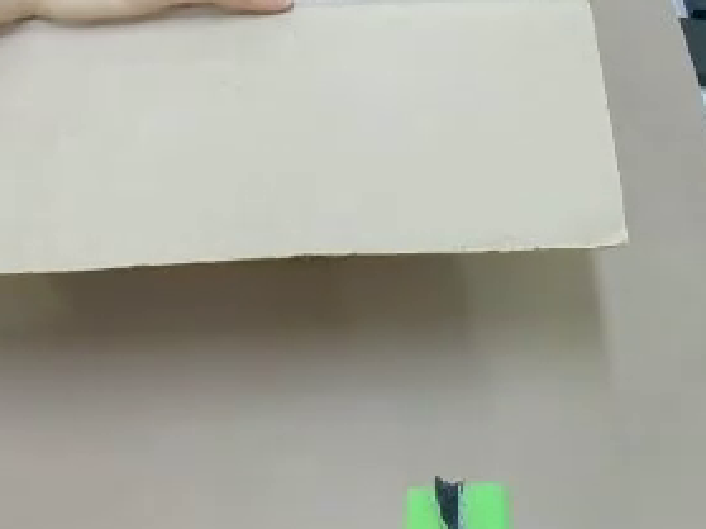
### distance camera the surface at (11, 423)
Answer in inches. Number only.
16.6

### The open brown carton at (246, 135) and the surface at (661, 512): distance? Answer in inches. Number only.
9.9

### how far between the surface at (36, 16) and the surface at (11, 423)
Answer in inches. Number only.
7.7

### Quick check: how far is the surface at (631, 444) from the surface at (325, 350)? Answer in inches. Number only.
6.0

### Determine the distance from the surface at (383, 383) to the surface at (342, 375). Answer in inches. Number only.
0.8

### How far back from the lens is the surface at (661, 512)? Answer in inches. Number only.
15.6

### What depth does the camera see the surface at (342, 375) at? Answer in inches. Number only.
17.0

### The open brown carton at (246, 135) is how far from the camera? Answer in inches. Number only.
14.8

